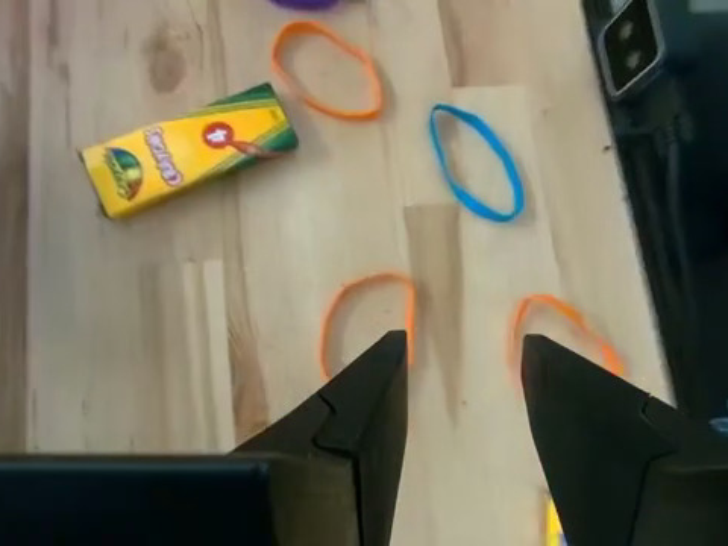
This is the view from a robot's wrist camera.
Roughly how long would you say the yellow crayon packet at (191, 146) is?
9.8 centimetres
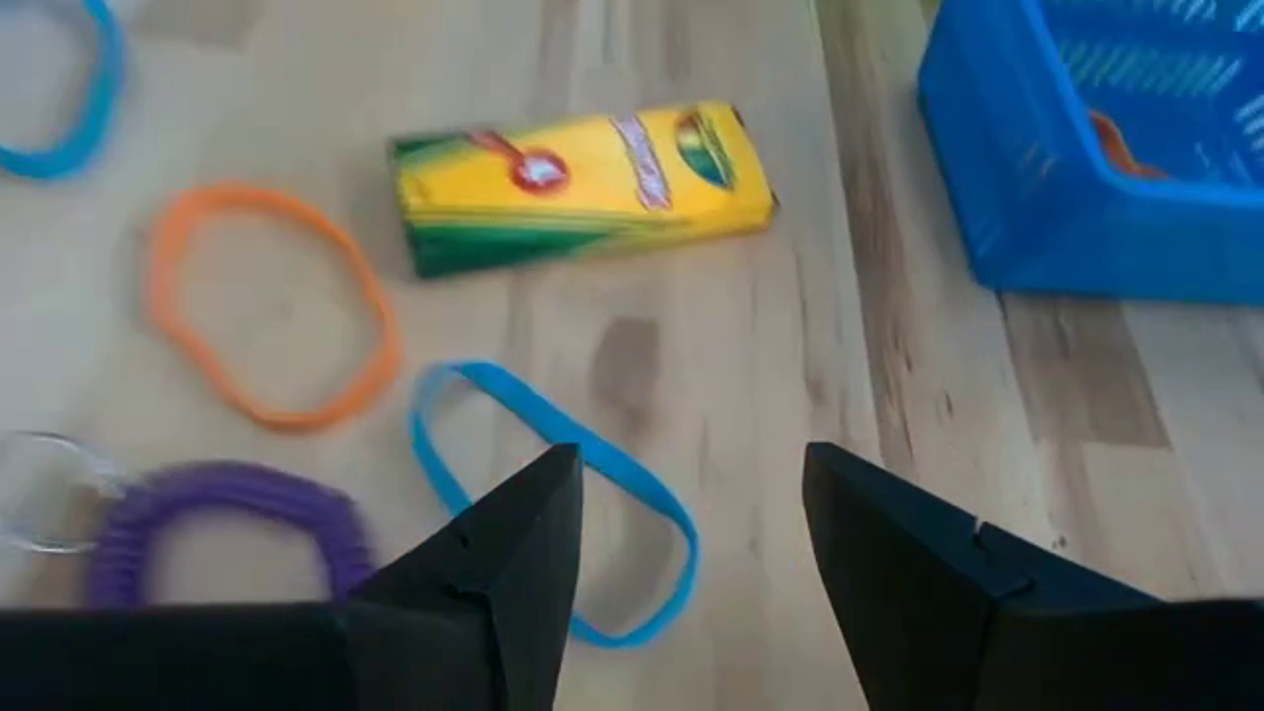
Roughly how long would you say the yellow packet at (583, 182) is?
9.7 centimetres
